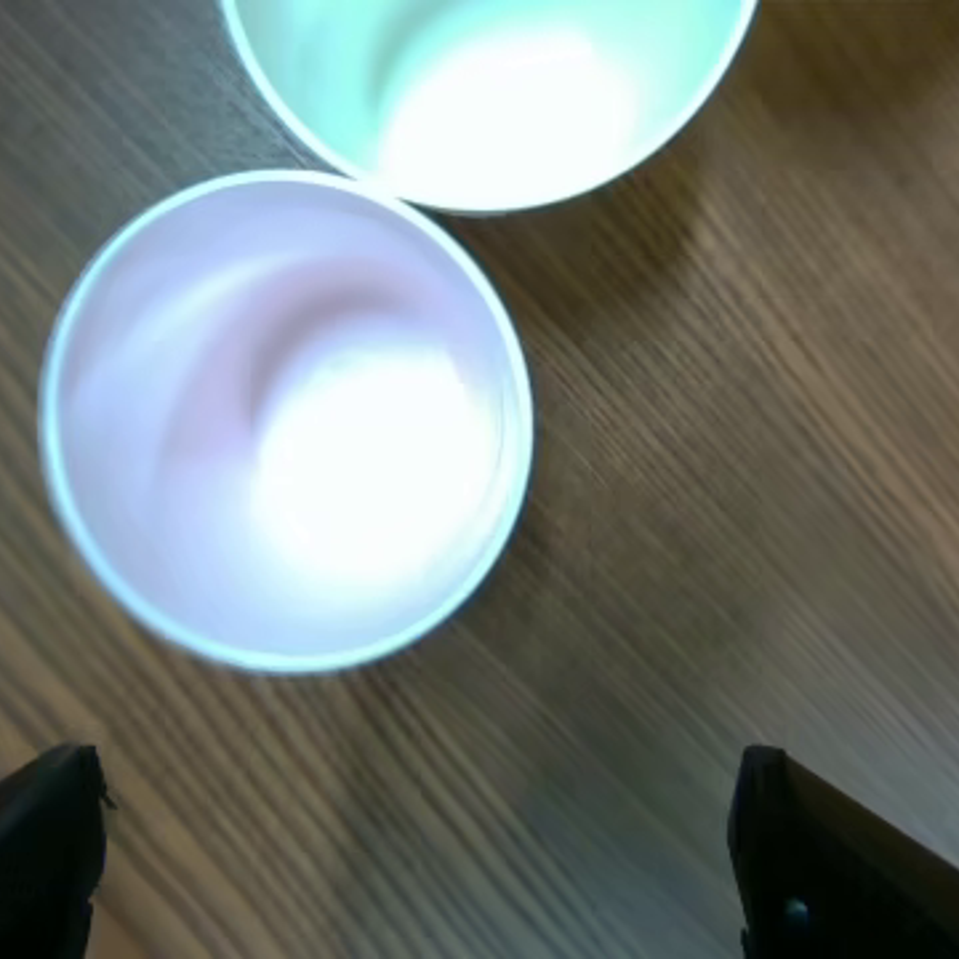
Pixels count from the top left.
Would a line sliding down from the top of the photo reach the pale cup near [486, 78] before the pink cup near [289, 422]?
Yes

Which half of the picture (left or right) would you mask so that the pink cup near [289, 422] stays visible?
Right

Would a robot be mistaken if it reported that the pale cup near [486, 78] appears left of the pink cup near [289, 422] in the camera image?
Yes

